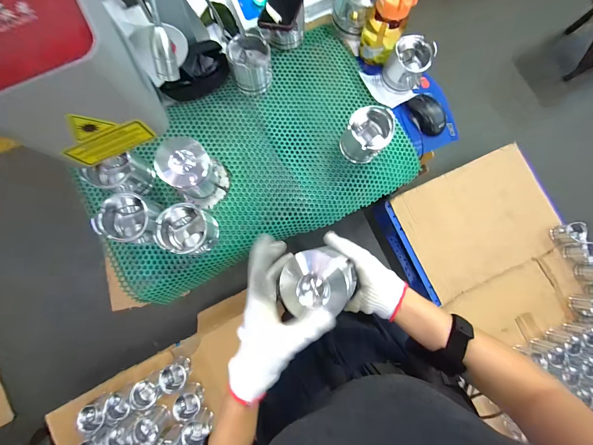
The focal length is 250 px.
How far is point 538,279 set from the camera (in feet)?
4.174

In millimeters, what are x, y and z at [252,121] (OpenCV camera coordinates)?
(-102, -233, 585)

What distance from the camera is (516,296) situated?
51.57 inches

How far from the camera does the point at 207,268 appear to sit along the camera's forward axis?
55.7 centimetres

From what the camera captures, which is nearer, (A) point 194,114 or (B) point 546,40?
(A) point 194,114

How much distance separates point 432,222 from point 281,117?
3.682 ft

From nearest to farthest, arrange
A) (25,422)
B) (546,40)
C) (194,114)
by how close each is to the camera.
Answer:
1. (194,114)
2. (25,422)
3. (546,40)

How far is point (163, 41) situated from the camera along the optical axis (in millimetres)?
335

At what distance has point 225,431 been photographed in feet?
0.902

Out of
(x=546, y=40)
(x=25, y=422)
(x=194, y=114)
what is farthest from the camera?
(x=546, y=40)

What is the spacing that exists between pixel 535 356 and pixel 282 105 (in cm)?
153.8

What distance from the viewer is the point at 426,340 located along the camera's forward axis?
1.111ft

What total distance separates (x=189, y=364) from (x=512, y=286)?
5.203 feet

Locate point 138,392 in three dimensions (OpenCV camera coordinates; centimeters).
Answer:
(-56.3, 60.6, 90.0)

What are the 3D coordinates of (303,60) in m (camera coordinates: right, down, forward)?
(0.016, -0.398, 0.620)

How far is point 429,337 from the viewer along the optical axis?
0.337 metres

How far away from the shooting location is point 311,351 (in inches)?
16.29

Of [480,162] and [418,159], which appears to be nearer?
[418,159]

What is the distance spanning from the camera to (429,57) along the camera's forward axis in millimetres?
580

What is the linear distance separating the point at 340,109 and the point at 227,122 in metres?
0.270

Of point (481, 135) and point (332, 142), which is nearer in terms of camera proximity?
point (332, 142)

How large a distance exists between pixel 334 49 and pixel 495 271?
1.350 meters

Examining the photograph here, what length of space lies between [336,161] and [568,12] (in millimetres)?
1736
